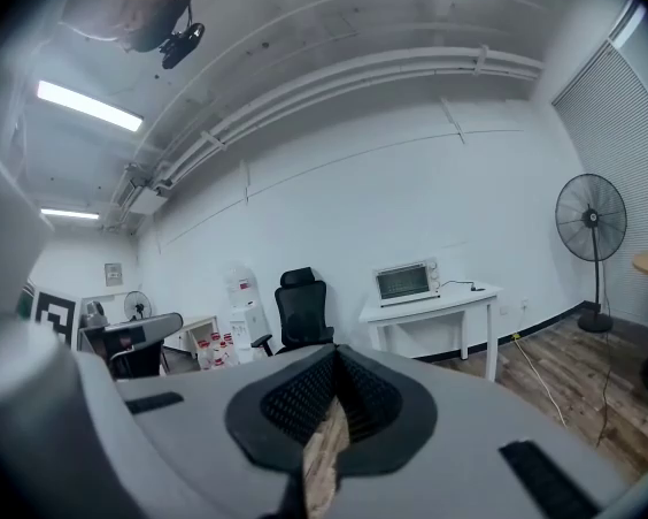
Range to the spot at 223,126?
143.2 cm
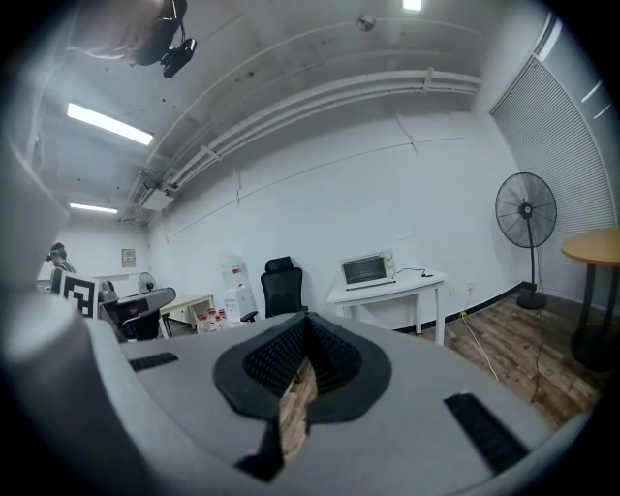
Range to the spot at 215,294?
211.4 cm
